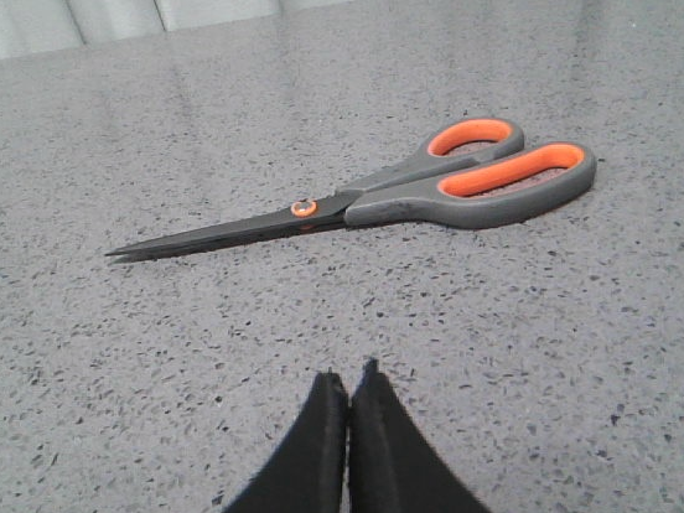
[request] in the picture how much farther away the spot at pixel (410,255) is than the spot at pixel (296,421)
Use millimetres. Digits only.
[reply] 137
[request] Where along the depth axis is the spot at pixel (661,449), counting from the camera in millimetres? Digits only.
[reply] 151
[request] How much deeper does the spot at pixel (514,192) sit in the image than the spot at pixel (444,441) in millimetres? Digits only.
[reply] 73
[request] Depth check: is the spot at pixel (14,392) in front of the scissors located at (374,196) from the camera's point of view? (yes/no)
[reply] yes
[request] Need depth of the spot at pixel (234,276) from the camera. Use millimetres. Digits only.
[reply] 234
